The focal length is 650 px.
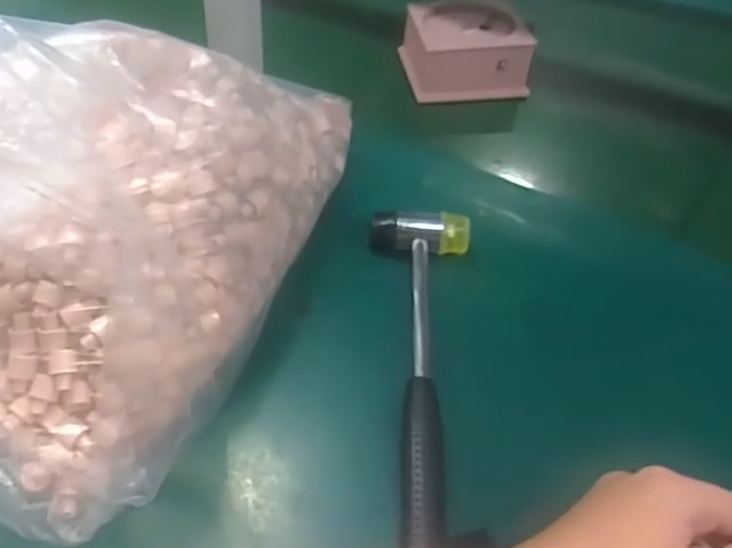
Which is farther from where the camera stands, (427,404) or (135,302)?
(427,404)

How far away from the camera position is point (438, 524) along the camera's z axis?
1.148ft

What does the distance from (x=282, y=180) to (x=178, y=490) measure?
19.3 cm

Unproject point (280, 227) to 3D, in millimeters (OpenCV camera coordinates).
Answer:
(-55, -29, 401)

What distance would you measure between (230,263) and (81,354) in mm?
98

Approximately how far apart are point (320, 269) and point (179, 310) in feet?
0.500

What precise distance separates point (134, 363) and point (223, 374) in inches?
2.34

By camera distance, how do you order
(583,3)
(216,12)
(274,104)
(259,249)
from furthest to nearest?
(583,3), (216,12), (274,104), (259,249)

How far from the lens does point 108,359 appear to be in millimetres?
335

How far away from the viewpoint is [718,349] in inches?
26.23

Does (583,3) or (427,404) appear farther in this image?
(583,3)

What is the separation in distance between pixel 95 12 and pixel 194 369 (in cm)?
139.7

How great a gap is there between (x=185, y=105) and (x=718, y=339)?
53.9cm

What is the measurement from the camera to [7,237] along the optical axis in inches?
12.87

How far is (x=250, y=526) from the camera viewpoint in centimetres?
35.0

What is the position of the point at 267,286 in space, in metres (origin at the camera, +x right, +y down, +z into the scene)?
(-0.063, 0.007, 0.405)

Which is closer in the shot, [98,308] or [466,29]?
[98,308]

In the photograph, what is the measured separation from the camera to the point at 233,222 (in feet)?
1.207

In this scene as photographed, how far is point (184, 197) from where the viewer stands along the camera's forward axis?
0.348m

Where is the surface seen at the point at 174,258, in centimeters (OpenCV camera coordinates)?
(-10.8, -0.8, 34.8)

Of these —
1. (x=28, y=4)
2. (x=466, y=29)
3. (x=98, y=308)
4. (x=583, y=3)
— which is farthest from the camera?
(x=28, y=4)

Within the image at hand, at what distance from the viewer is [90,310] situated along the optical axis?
33.4cm

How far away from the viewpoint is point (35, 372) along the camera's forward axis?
33.3 centimetres
